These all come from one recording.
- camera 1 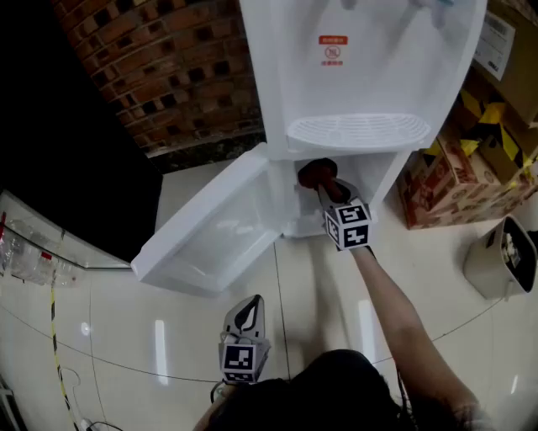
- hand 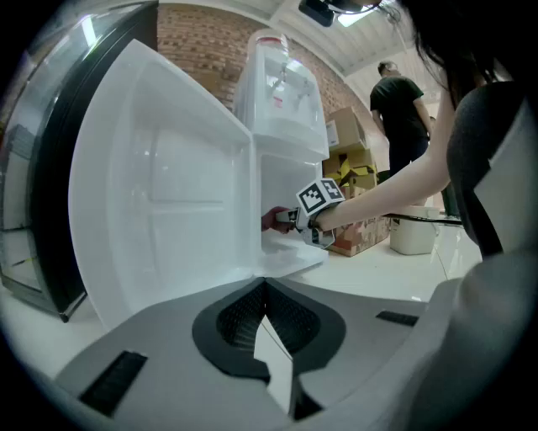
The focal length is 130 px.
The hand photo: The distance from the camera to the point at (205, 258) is 20.5 cm.
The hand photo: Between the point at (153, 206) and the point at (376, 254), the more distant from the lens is the point at (376, 254).
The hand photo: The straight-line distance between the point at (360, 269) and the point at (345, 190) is 32.9 cm.
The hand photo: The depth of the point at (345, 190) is 50.5 cm.
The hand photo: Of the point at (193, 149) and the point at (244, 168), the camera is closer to the point at (193, 149).
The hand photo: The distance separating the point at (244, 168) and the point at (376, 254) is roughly 68.3 cm.
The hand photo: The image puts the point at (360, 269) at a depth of 39.2 cm.
